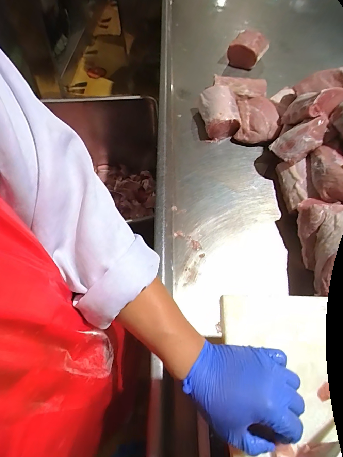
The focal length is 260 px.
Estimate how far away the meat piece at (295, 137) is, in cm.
68.4
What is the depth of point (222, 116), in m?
0.780
